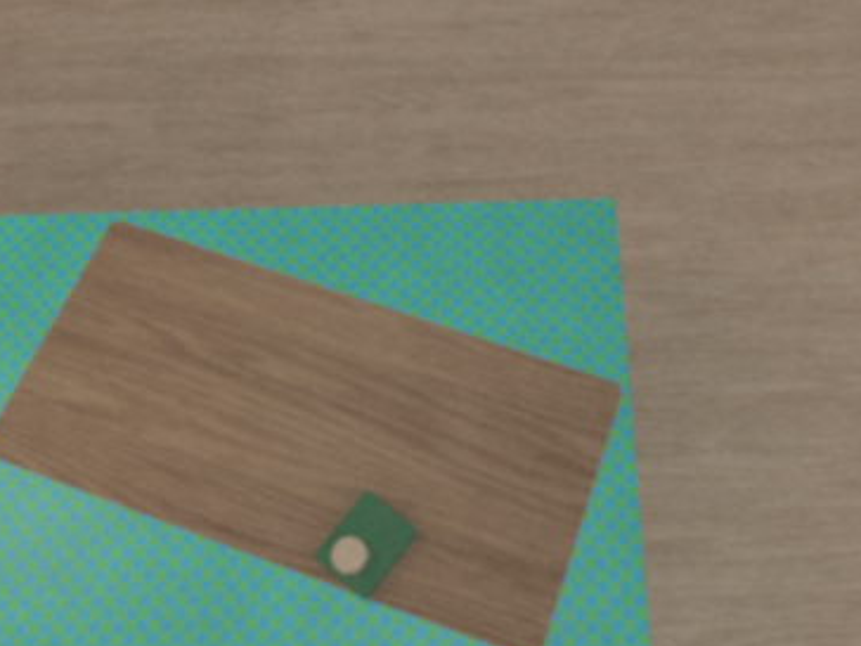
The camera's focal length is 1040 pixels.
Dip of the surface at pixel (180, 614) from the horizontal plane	0°
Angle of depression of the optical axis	68°
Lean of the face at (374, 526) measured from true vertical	90°
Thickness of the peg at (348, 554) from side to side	30 mm
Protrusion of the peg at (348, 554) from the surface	10 mm
